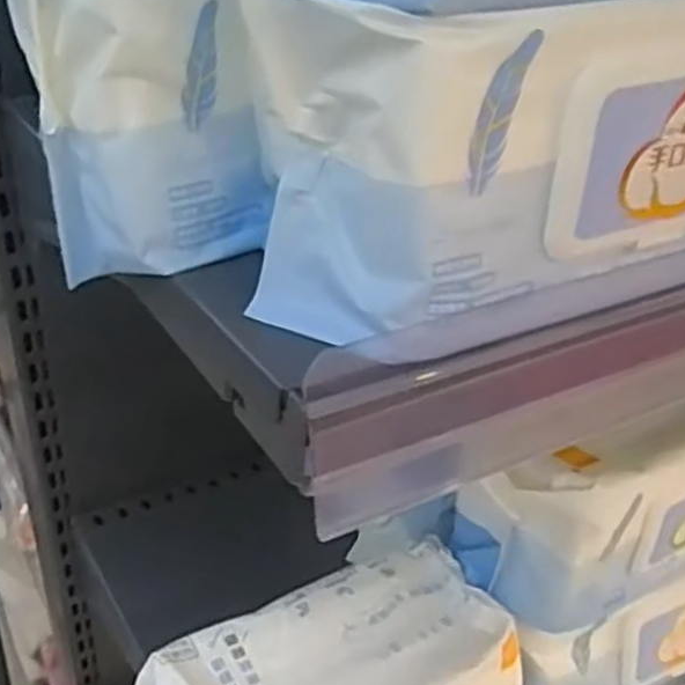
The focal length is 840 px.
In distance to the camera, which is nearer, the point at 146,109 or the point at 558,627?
the point at 146,109

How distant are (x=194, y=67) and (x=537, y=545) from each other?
0.305 meters

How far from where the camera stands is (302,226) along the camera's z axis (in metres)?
0.274

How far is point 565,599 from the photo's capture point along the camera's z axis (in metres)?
0.452

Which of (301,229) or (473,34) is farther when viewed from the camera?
(301,229)

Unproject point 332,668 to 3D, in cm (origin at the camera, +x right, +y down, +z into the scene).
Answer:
(-0.5, 17.3, 43.3)

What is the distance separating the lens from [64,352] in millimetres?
591

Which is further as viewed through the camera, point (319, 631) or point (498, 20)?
point (319, 631)

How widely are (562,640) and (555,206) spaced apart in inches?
12.13

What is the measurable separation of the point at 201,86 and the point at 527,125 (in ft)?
0.372

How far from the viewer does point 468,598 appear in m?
0.472

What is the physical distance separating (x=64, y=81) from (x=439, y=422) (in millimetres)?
175

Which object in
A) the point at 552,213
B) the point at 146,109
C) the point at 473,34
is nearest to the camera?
the point at 473,34

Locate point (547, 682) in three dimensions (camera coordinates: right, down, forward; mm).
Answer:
(117, 196, 481)

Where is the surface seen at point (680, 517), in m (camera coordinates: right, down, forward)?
(0.183, 0.097, 0.469)

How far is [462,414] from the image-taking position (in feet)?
0.912

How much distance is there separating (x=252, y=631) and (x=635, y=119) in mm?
320

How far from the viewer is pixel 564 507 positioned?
0.427m

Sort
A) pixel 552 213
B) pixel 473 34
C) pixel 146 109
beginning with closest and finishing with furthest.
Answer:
pixel 473 34 → pixel 552 213 → pixel 146 109

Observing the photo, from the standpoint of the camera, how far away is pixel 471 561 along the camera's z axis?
1.621ft

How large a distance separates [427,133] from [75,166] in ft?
0.473

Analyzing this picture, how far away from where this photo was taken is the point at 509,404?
11.36 inches

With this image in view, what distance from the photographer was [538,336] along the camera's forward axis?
287mm
